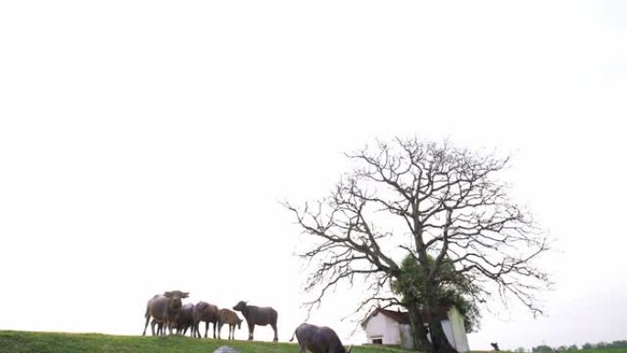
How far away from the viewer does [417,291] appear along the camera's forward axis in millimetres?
31078

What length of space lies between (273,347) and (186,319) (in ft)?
16.6

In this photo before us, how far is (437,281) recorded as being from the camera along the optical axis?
101 ft

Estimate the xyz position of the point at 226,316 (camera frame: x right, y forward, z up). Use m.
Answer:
(-5.16, 25.78, -8.35)

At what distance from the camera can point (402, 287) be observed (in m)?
31.0

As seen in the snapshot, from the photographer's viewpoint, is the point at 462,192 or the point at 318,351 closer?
the point at 318,351

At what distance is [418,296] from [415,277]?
11.1ft

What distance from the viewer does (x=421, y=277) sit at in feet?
98.5

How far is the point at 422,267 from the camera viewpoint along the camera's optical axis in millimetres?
30766

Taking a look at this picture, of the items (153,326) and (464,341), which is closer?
(153,326)

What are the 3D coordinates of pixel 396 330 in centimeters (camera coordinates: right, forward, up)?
(732, 3822, -1359)

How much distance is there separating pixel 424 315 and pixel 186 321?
2118 cm

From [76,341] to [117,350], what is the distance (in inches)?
66.9

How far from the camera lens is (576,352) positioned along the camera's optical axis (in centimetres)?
3388

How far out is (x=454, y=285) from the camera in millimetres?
34000

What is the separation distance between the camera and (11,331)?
53.6ft

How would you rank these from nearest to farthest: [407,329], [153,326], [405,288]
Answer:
[153,326] → [405,288] → [407,329]

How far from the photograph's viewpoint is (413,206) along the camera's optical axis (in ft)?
110

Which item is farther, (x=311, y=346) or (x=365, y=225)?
(x=365, y=225)

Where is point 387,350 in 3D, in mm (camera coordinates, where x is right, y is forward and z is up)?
(4586, 26906, -10824)

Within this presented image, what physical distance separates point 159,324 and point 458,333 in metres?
28.1

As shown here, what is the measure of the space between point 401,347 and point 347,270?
1022 cm

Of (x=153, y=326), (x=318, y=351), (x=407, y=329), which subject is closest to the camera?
(x=318, y=351)
